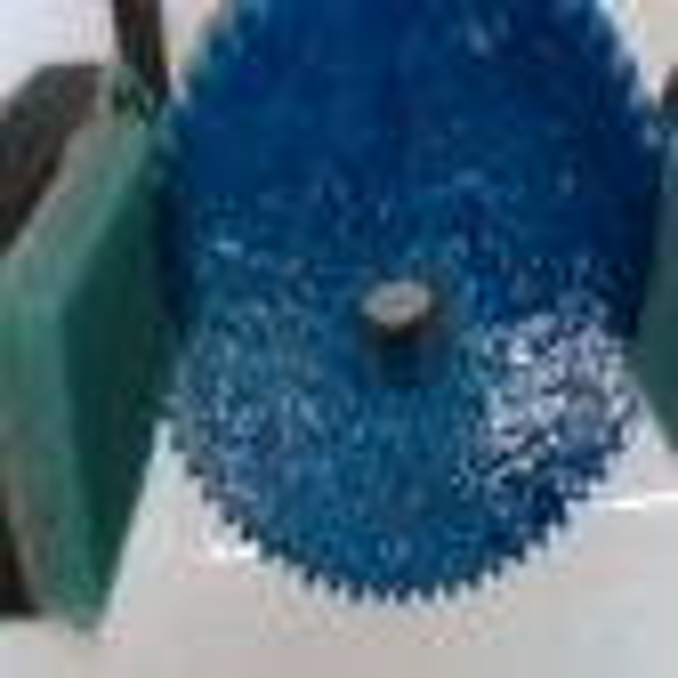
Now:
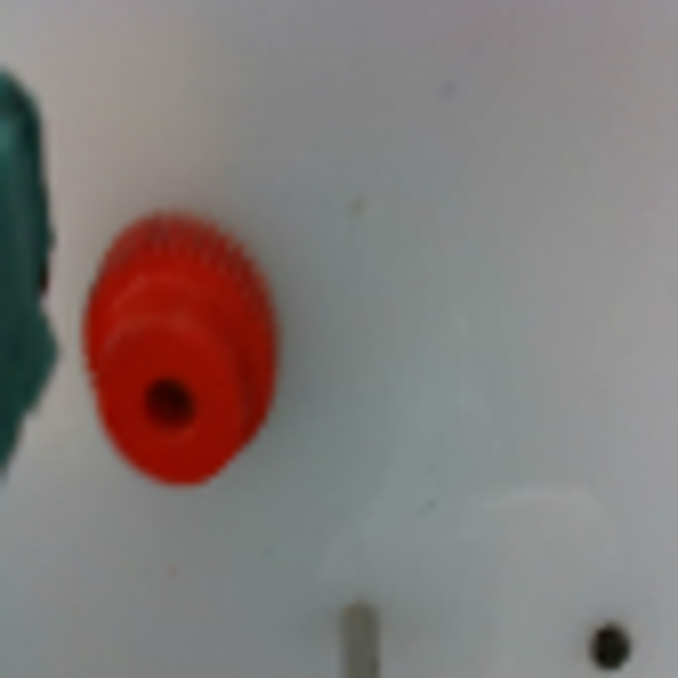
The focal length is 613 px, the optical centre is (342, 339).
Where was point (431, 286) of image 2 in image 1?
out of view
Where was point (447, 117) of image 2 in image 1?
out of view
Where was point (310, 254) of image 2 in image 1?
out of view
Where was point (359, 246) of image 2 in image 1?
out of view
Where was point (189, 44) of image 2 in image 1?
out of view
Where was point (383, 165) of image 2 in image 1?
out of view
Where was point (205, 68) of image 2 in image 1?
out of view
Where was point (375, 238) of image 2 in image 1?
out of view
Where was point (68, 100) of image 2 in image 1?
out of view
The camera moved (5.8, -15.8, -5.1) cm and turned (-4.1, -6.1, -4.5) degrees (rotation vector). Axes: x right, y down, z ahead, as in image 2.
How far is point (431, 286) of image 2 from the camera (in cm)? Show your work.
In image 1: out of view, so can't triangulate
Depth ≈ 26.7 cm
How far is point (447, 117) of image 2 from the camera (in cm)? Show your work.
In image 1: out of view, so can't triangulate
Depth ≈ 24.2 cm
